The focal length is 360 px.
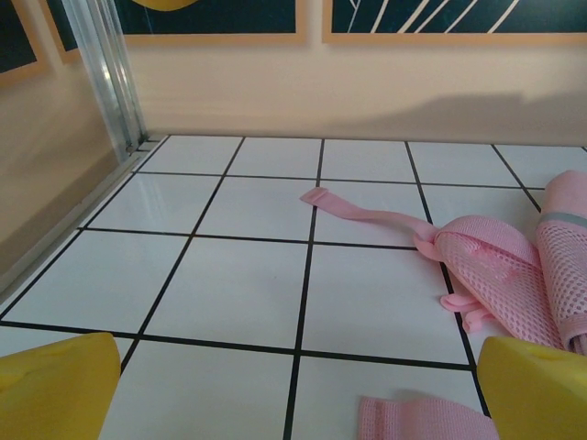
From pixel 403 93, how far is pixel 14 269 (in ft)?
1.429

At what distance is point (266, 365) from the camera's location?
206mm

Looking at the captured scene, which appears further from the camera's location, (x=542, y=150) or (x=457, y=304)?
(x=542, y=150)

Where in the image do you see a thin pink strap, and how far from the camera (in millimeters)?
(366, 214), 317 millimeters

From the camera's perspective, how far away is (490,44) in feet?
1.331

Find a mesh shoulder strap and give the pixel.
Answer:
(486, 261)

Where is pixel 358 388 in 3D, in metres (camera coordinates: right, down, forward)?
(0.036, 0.089, 0.194)

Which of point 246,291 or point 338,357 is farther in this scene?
point 246,291

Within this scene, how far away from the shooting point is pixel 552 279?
0.205 metres

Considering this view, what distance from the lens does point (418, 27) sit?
406 millimetres

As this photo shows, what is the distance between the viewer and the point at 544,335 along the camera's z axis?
196 millimetres

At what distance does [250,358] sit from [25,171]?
1.008ft

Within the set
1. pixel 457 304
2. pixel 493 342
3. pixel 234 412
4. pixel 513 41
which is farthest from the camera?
pixel 513 41

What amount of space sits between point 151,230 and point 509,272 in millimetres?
272

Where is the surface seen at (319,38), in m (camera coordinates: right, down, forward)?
(0.033, -0.215, 0.424)

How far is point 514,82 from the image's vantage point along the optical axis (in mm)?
423

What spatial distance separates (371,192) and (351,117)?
0.529 ft

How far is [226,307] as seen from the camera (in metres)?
0.241

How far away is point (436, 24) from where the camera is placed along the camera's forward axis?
15.83 inches
